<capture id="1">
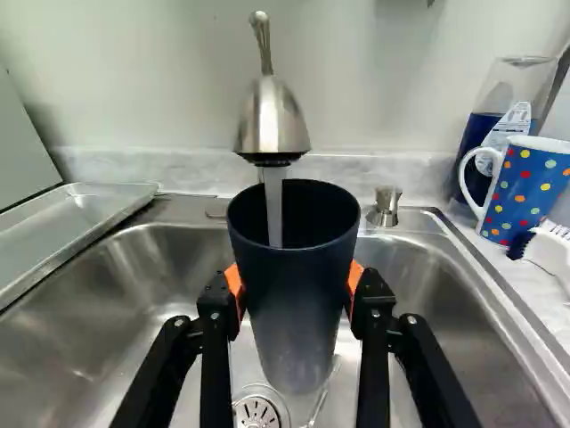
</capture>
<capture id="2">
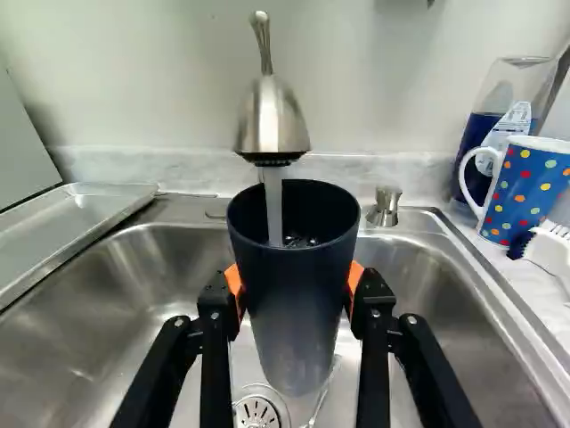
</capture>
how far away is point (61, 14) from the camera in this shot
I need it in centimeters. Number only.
34.5

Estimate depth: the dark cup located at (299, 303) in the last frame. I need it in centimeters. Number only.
10.1

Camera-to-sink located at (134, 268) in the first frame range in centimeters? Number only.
36.4

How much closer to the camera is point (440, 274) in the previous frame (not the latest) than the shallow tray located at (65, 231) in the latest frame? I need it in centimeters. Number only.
7.8

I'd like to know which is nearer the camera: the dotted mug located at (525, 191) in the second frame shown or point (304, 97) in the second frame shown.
dotted mug located at (525, 191) in the second frame shown

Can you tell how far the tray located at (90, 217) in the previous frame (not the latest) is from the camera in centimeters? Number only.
40.9

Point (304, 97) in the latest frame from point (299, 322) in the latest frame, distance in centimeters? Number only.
38.4

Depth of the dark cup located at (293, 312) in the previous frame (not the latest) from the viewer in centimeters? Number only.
10.3

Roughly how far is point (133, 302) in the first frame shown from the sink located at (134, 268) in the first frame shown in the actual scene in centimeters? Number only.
6.2

